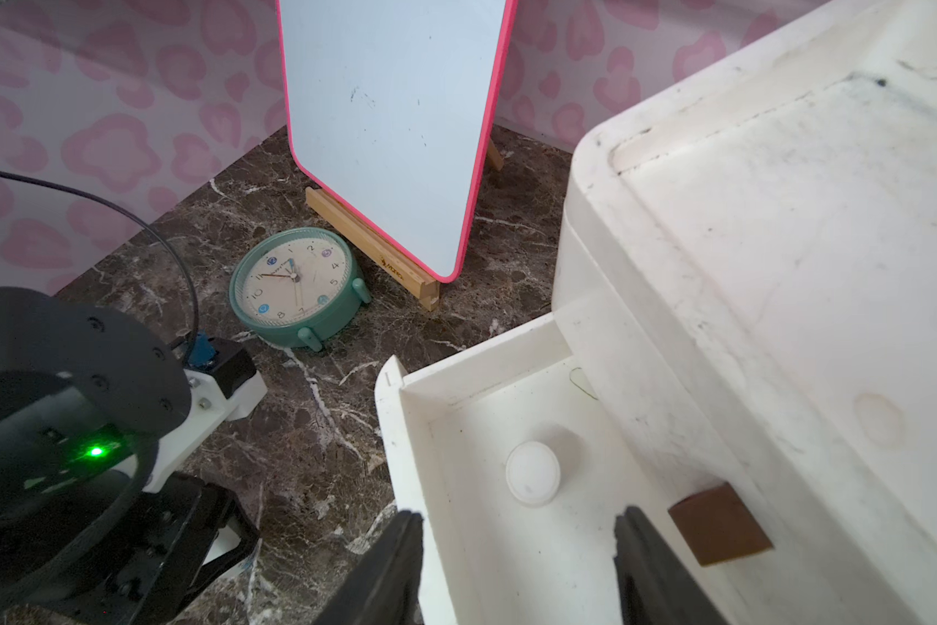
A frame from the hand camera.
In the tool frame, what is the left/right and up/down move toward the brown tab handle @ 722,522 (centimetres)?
right: 7.0 centimetres / down: 2.5 centimetres
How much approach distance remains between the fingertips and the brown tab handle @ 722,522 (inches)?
0.8 inches
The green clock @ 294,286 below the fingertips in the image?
no
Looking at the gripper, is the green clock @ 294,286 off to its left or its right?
left
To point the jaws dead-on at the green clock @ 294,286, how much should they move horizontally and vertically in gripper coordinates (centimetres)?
left: 23.2 centimetres / down: 5.5 centimetres
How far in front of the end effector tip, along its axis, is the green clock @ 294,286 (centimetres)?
29.7 centimetres
